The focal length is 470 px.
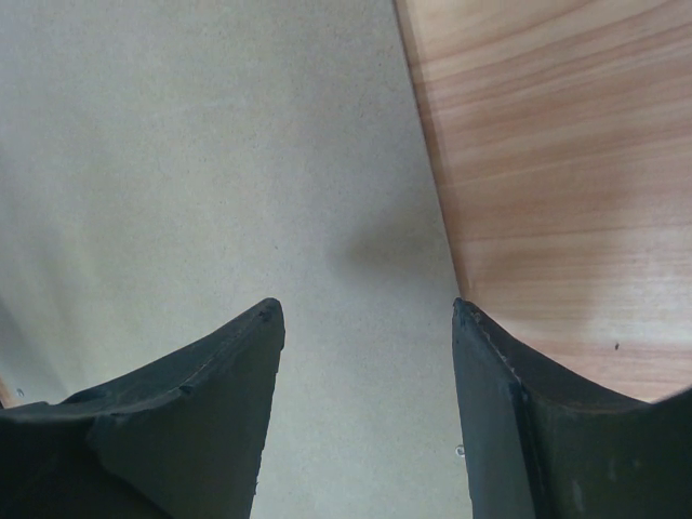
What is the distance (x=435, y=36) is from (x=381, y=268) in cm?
7.6

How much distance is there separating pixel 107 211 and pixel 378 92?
140 millimetres

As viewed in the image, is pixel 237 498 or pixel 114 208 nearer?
pixel 237 498

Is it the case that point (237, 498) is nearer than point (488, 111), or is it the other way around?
point (237, 498)

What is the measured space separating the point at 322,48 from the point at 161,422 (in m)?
0.117

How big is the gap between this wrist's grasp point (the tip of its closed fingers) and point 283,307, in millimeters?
51

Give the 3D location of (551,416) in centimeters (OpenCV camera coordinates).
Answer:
(2.6, 1.9, 5.6)

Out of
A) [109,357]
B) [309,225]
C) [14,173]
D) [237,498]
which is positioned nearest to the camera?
[237,498]

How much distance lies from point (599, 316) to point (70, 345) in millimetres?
267

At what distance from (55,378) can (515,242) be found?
0.924 ft

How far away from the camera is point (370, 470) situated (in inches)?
7.99

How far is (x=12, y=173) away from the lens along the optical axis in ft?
0.767

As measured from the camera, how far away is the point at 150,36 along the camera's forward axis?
0.170 meters

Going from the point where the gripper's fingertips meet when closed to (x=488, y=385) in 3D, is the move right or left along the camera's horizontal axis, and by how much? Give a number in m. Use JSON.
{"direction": "right", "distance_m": 0.023}

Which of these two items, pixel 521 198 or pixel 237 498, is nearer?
pixel 237 498

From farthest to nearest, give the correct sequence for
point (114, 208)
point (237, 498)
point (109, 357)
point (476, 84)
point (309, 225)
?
point (109, 357) > point (114, 208) > point (309, 225) > point (476, 84) > point (237, 498)

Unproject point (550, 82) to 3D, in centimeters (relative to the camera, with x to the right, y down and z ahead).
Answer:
(5.5, -4.7, 12.0)

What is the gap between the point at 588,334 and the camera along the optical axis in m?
0.140

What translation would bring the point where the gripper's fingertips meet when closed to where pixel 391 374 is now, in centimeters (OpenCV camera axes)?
(1.3, 2.7, 2.9)

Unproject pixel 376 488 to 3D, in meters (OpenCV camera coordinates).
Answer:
(0.014, 0.102, 0.206)

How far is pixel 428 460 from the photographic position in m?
0.187

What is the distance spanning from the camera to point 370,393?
7.35 inches

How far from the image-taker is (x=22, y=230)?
0.814 ft

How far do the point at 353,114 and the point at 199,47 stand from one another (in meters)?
0.061

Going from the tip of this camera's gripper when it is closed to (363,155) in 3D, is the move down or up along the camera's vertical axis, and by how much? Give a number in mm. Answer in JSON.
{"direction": "up", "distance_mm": 51}

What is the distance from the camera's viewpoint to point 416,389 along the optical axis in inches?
6.93

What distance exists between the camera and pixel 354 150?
0.152m
